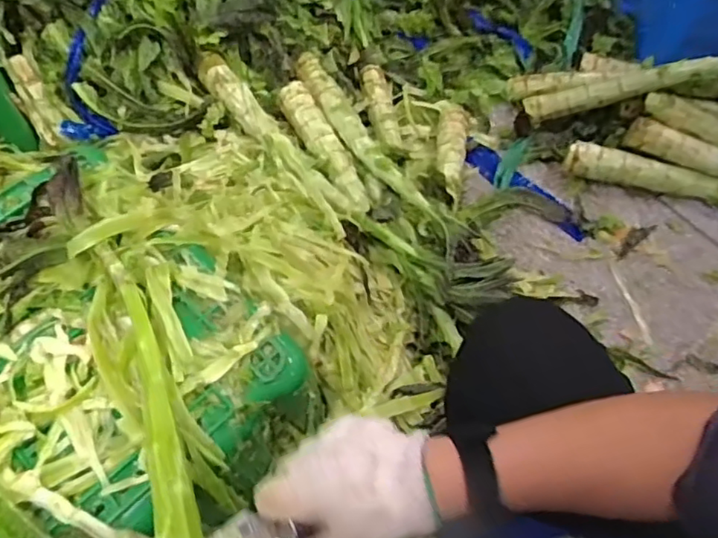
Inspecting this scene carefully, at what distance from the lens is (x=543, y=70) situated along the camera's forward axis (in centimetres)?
118.0

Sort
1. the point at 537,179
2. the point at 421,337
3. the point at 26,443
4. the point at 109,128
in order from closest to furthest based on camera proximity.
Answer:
1. the point at 26,443
2. the point at 421,337
3. the point at 109,128
4. the point at 537,179

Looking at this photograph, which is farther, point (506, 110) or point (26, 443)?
point (506, 110)

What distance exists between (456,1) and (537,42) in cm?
19.5

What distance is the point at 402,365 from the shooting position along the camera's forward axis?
0.778 metres

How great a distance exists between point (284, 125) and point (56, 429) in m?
0.649

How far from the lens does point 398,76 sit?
1196mm

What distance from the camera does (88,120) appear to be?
3.289 ft

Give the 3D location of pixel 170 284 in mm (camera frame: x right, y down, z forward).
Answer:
(-183, 15, 563)

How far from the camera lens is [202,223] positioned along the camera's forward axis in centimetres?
73.1

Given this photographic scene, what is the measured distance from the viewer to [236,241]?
694mm

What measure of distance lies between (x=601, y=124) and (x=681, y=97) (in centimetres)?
13.7

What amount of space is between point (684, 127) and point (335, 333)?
77.7 centimetres

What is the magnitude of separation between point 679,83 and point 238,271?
0.842m

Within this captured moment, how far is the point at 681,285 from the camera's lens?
1002mm

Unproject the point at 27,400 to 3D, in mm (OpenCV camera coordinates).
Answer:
(-295, 118, 513)

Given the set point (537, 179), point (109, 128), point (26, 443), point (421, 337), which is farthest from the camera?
point (537, 179)

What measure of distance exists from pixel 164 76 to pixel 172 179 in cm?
26.4

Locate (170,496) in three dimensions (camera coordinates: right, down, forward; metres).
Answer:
(-0.132, 0.158, 0.403)

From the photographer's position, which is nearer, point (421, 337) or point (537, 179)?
point (421, 337)

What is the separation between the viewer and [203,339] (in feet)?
1.775

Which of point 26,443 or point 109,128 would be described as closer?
point 26,443

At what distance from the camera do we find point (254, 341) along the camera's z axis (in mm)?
534
